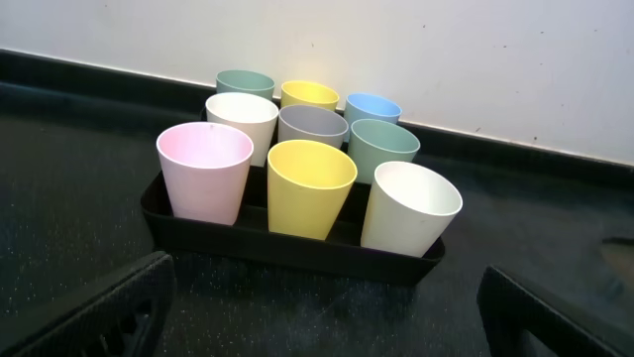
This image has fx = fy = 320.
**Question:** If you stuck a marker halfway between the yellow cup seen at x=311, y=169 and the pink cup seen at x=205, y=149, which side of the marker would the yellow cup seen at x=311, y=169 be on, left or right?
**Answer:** right

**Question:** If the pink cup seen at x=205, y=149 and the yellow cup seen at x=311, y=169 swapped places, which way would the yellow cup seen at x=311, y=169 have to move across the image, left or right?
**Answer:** left

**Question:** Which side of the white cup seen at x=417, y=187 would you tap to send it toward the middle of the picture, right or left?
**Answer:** right

